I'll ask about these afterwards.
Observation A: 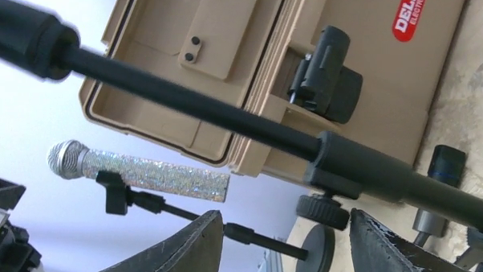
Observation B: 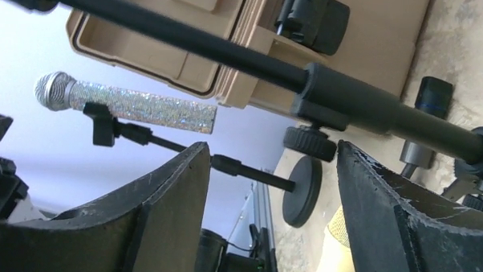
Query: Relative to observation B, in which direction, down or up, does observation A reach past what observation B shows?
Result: up
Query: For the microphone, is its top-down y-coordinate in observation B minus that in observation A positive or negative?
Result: negative
